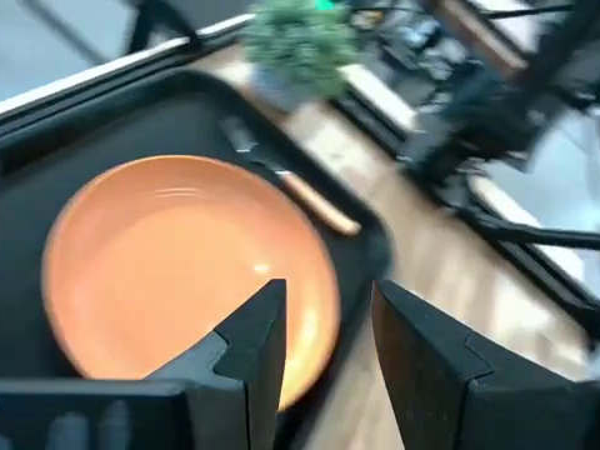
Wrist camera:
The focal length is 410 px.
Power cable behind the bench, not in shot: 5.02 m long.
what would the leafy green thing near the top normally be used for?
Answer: Decoration
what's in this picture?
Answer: A gripper's dark fingers are over a round orange plate on a black tray, with a wooden-handled utensil beside it and a blurry background.
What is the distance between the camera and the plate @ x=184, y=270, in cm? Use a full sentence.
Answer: In this image, the depth of the plate @ x=184, y=270 is roughly 36.8 centimetres.
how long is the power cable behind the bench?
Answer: The power cable is 5.02 m long.
